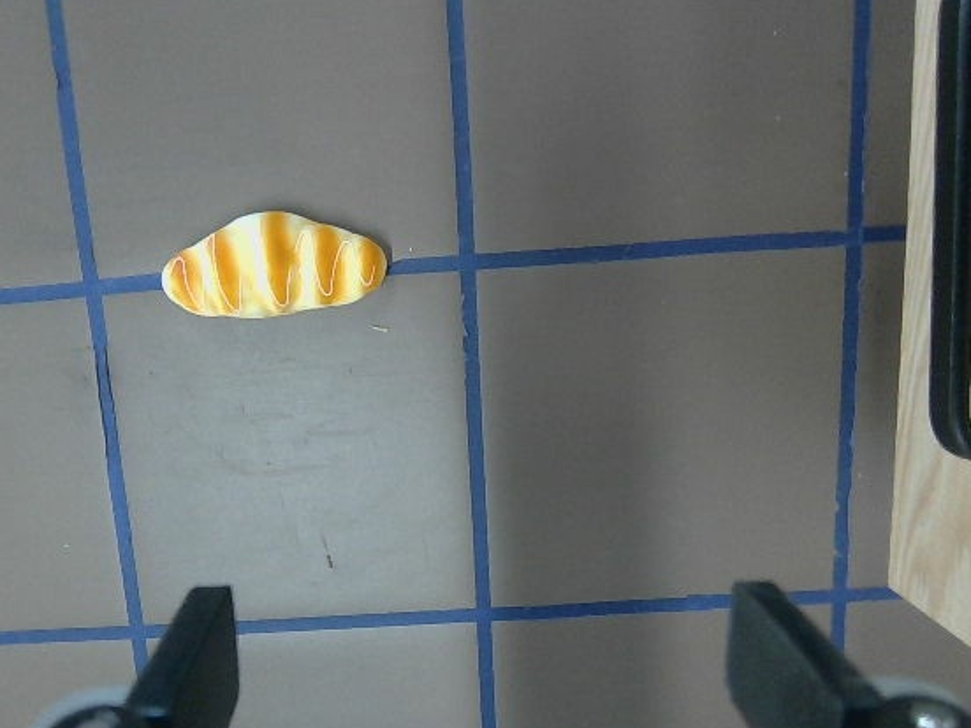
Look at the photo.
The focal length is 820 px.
Is the gripper going to be short of the long black handle at x=945, y=424 even after moving 0.5 metres in the direction it points? Yes or no?
=> No.
can u tell if the long black handle at x=945, y=424 is left or right of gripper
=> The answer is right.
